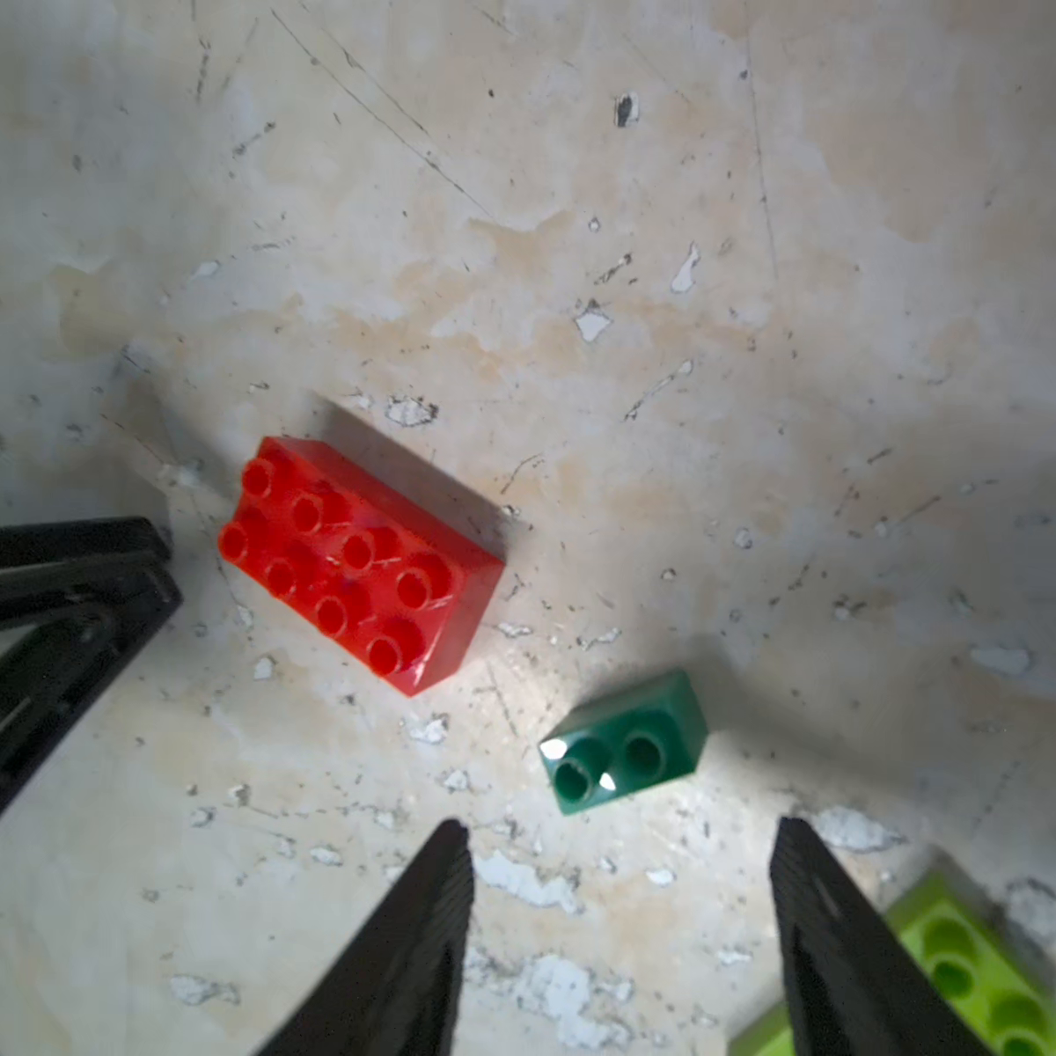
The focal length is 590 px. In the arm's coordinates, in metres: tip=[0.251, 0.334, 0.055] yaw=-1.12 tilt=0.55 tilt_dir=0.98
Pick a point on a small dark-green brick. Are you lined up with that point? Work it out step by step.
Small dark-green brick: at (625, 739)
Going straight down, the gripper lands at: (640, 790)
Gap right in the image: about -0.004 m
Gap up in the image: about 0.008 m
Image right, in the arm's axes = (cos(yaw), sin(yaw)) = (cos(-1.12), sin(-1.12)) = (0.436, -0.900)
Image up, in the arm's axes = (-sin(yaw), cos(yaw)) = (0.900, 0.436)
Move = gap right * image right + gap up * image up = -0.004 * (0.436, -0.900) + 0.008 * (0.900, 0.436) = (0.005, 0.007) m
New position = tip + move = (0.251, 0.334) + (0.005, 0.007) = (0.256, 0.341) m
Distance to move = sqrt(0.005^2 + 0.007^2) = 0.009 m
Lined up (within 0.02 m)? 0.009 < 0.02, so yes
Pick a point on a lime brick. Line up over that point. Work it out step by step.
Lime brick: at (968, 961)
Going straight down, the gripper lands at: (640, 790)
Gap right in the image: about 0.059 m
Gap up in the image: about -0.027 m
Image right, in the arm's axes = (cos(yaw), sin(yaw)) = (cos(-1.12), sin(-1.12)) = (0.436, -0.900)
Image up, in the arm's axes = (-sin(yaw), cos(yaw)) = (0.900, 0.436)
Move = gap right * image right + gap up * image up = 0.059 * (0.436, -0.900) + (-0.027) * (0.900, 0.436) = (0.001, -0.065) m
New position = tip + move = (0.251, 0.334) + (0.001, -0.065) = (0.252, 0.269) m
Distance to move = sqrt(0.001^2 + (-0.065)^2) = 0.065 m
Lined up to begin with (within 0.02 m)? 0.065 >= 0.02, so no
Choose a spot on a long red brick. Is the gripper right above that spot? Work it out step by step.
Long red brick: at (363, 561)
Going straight down, the gripper lands at: (640, 790)
Gap right in the image: about -0.066 m
Gap up in the image: about 0.040 m
Image right, in the arm's axes = (cos(yaw), sin(yaw)) = (cos(-1.12), sin(-1.12)) = (0.436, -0.900)
Image up, in the arm's axes = (-sin(yaw), cos(yaw)) = (0.900, 0.436)
Move = gap right * image right + gap up * image up = -0.066 * (0.436, -0.900) + 0.040 * (0.900, 0.436) = (0.007, 0.077) m
New position = tip + move = (0.251, 0.334) + (0.007, 0.077) = (0.258, 0.411) m
Distance to move = sqrt(0.007^2 + 0.077^2) = 0.077 m
Lined up (within 0.02 m)? 0.077 >= 0.02, so no
